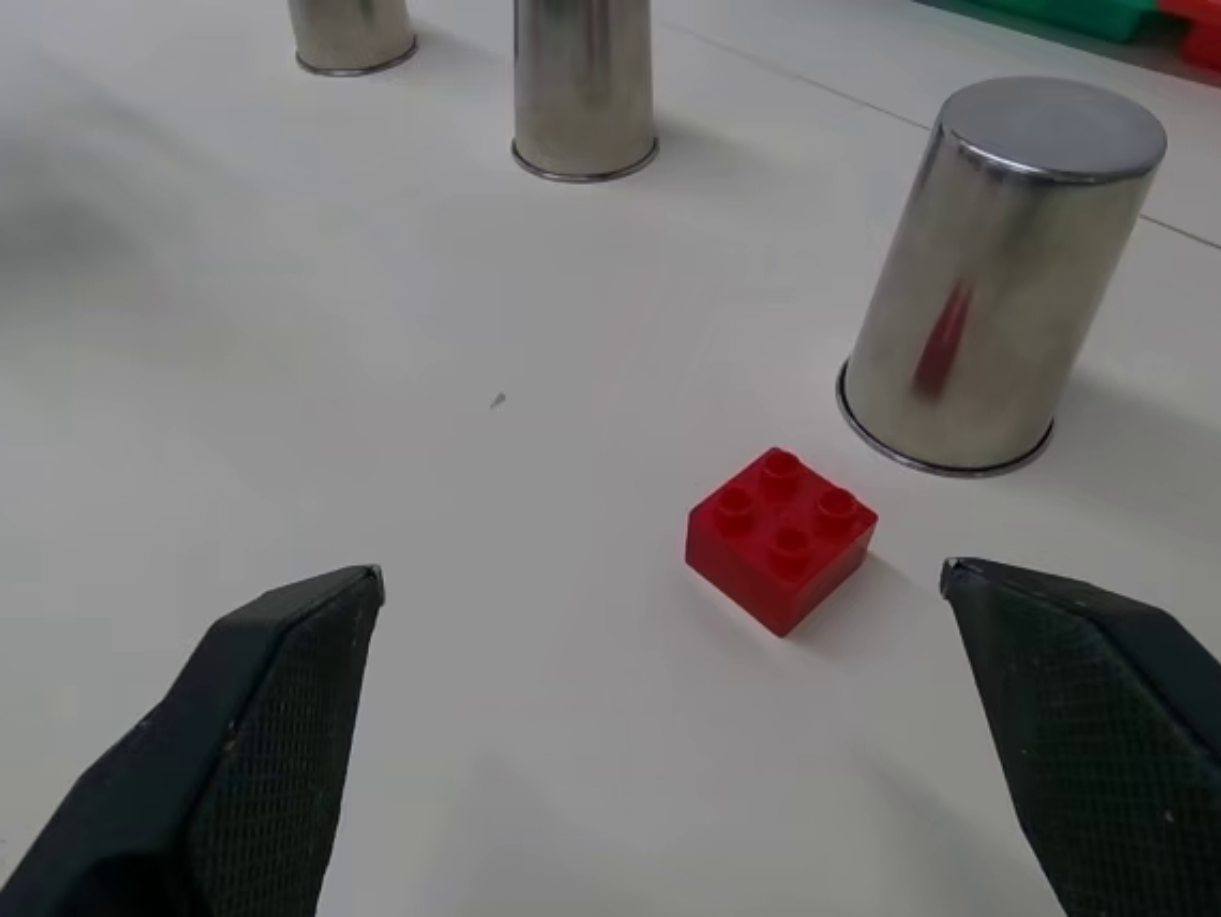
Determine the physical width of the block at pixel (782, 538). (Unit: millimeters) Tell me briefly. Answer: The real width of the block at pixel (782, 538) is roughly 36 mm.
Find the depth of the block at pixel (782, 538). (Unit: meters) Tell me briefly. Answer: The depth of the block at pixel (782, 538) is 0.190 m.
